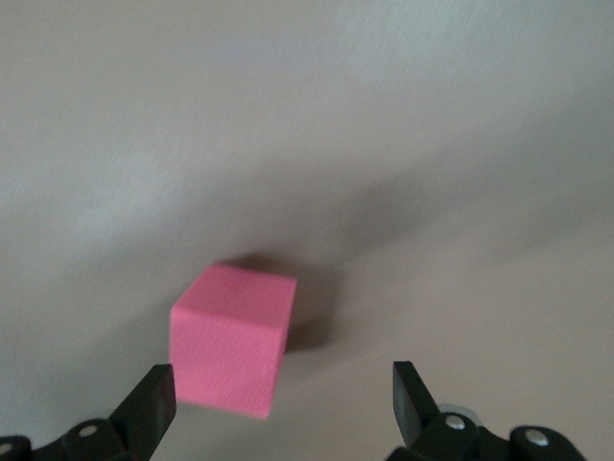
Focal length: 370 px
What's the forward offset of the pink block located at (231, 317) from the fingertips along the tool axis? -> 0.033 metres or so.
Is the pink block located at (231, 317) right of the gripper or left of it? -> Pretty sure it's left.
